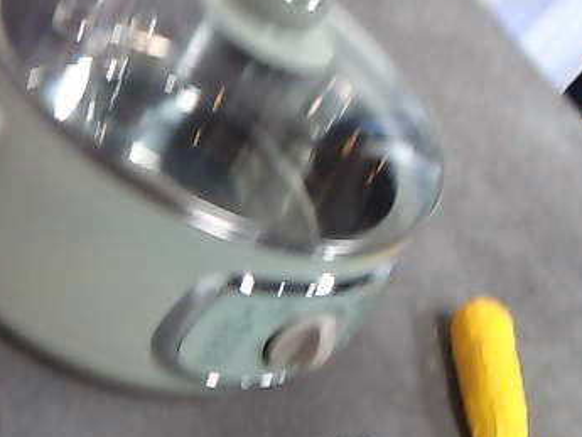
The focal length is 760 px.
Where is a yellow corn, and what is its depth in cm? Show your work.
Pixel: (483, 331)
Endpoints: (461, 389), (521, 380)
Size in the image = sqrt((521 - 461)^2 + (389 - 380)^2) = 61 px
True size: about 4.1 cm
Distance = focal length * true size / size in the image = 760 * 4.1 / 61 = 51.1 cm
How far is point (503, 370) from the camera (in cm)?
51.6
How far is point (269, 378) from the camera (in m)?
0.37
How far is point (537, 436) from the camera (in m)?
0.55
